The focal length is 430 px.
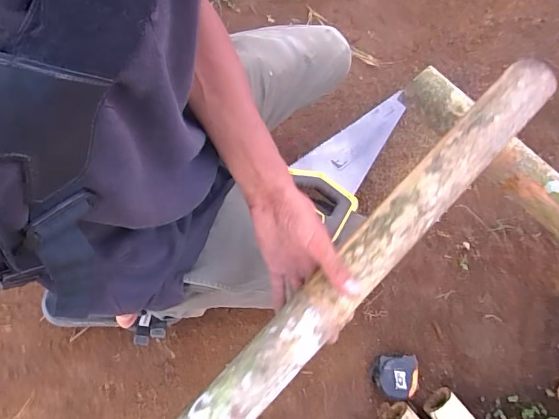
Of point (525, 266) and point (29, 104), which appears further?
point (525, 266)

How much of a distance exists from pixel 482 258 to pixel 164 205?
0.726m

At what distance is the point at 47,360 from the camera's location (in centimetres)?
71.3

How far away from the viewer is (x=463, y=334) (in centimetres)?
84.1

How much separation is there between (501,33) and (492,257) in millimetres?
600

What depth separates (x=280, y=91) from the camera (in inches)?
26.56

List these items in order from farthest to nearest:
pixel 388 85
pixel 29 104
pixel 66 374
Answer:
pixel 388 85, pixel 66 374, pixel 29 104

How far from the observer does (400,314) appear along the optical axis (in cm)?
81.9

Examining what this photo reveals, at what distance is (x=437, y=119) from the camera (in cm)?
64.4

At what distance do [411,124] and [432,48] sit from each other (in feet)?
0.764

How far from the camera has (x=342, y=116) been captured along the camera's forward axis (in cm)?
97.8

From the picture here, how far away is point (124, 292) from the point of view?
45.6 cm

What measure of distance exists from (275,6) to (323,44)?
1.397 ft

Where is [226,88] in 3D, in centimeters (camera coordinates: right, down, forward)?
(-5.9, -13.2, 46.2)

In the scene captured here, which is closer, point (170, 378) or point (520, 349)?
point (170, 378)

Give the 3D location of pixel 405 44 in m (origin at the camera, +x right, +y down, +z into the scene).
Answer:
(0.304, -0.405, 1.080)

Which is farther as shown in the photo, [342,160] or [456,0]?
[456,0]

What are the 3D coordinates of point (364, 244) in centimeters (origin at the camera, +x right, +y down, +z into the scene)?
(8.9, 3.7, 46.6)

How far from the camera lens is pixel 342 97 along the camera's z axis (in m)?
1.008

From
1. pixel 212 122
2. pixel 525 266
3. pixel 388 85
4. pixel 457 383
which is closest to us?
pixel 212 122

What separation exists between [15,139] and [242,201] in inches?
15.88

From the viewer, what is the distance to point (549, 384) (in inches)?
33.12

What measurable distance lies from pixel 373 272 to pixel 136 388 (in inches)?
19.47
